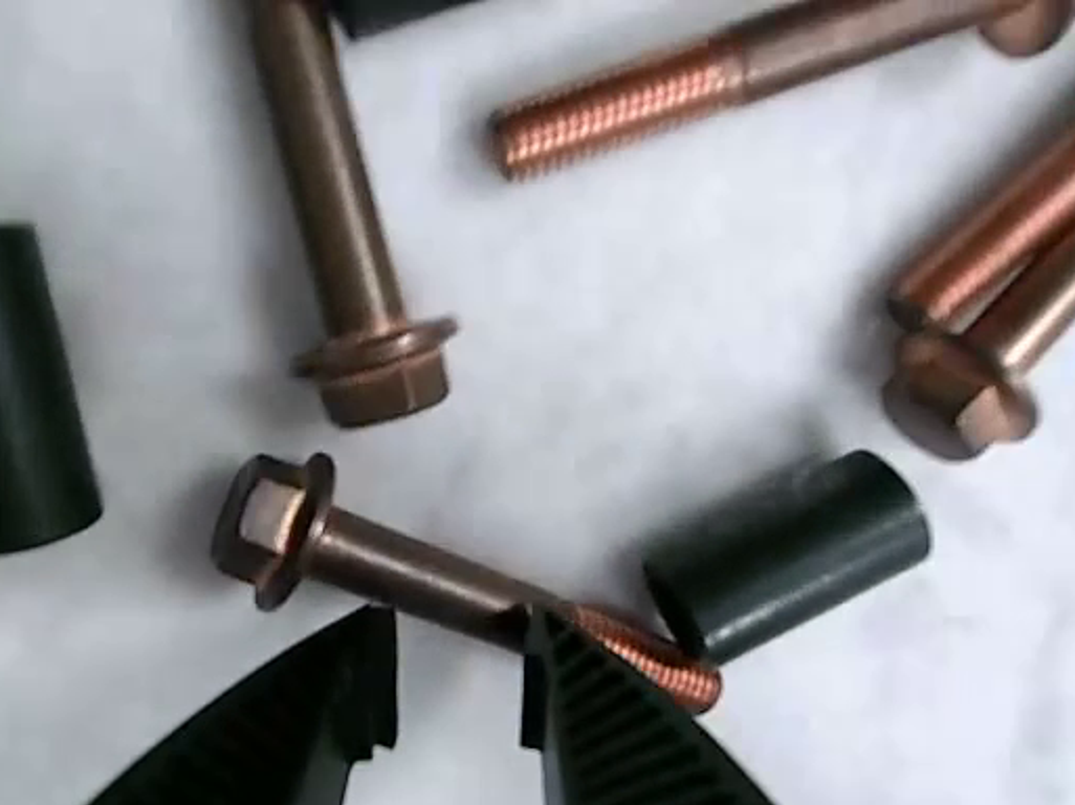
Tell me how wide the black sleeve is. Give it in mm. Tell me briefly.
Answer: The real width of the black sleeve is roughly 17mm.
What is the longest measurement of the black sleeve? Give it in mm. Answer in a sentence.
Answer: The overall length of the black sleeve works out to 36mm.
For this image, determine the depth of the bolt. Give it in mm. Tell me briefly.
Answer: The camera is separated from the bolt by 121mm.
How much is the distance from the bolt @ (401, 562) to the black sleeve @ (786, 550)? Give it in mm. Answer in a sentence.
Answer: distance from the bolt to the black sleeve is roughly 50mm
